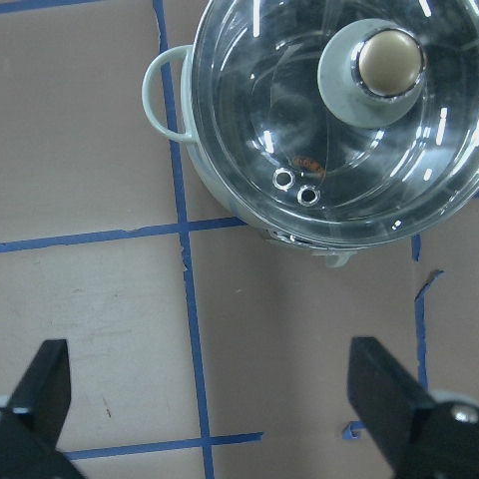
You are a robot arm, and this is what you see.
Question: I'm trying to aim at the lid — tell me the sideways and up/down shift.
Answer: 9.2 centimeters to the right / 9.0 centimeters up

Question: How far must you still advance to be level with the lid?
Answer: 16.8 centimeters

